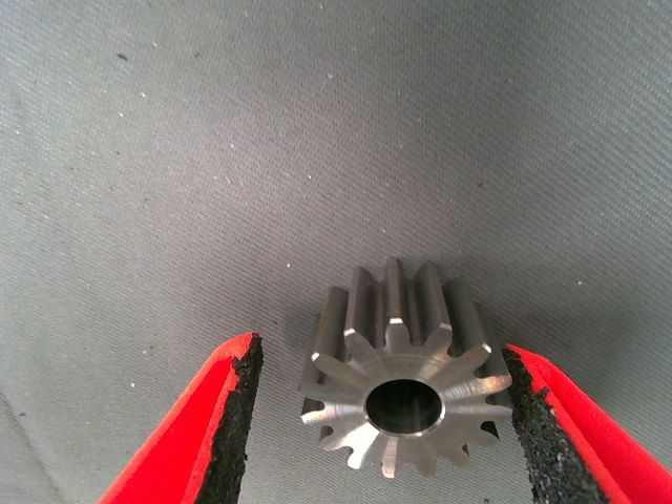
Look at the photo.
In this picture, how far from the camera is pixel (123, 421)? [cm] about 12.1 centimeters
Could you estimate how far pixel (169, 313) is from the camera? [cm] about 10.1 centimeters
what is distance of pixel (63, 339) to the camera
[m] about 0.108 meters
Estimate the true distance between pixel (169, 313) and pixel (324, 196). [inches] about 2.0 inches
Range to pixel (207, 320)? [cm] about 10.1 centimeters
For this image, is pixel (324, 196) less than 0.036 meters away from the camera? no
